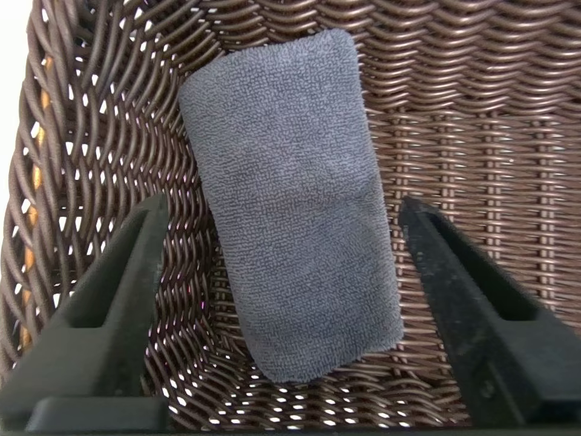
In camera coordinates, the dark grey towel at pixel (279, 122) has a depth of 131 millimetres.
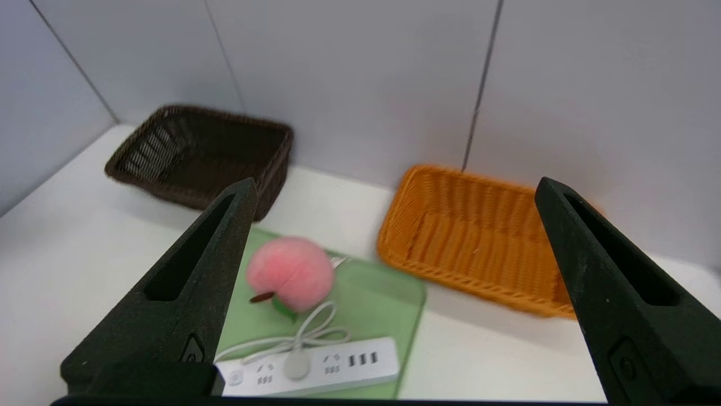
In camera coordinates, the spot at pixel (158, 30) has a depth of 594 millimetres.
